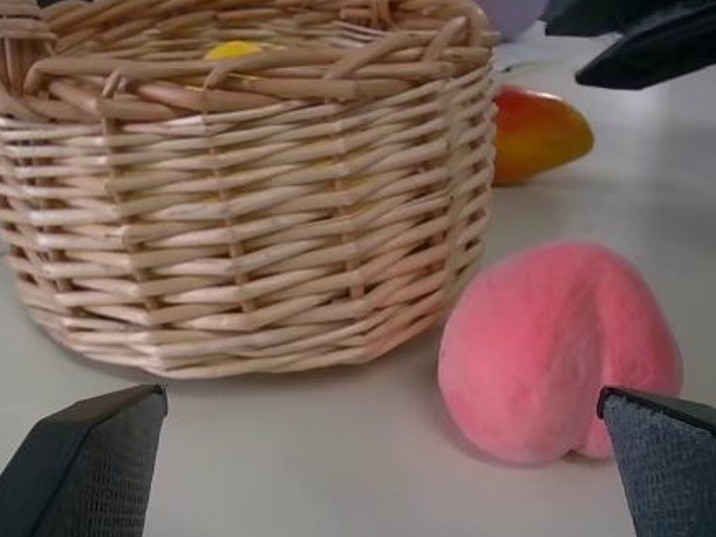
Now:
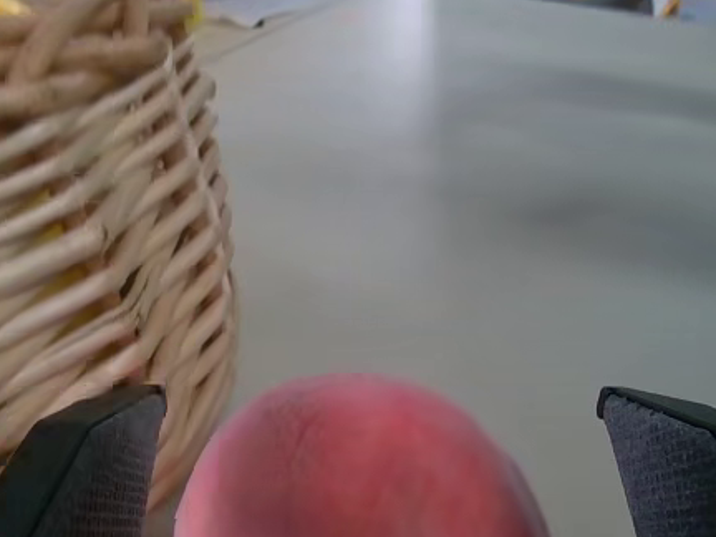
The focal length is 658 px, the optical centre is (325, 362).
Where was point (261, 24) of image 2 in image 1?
[508, 69]
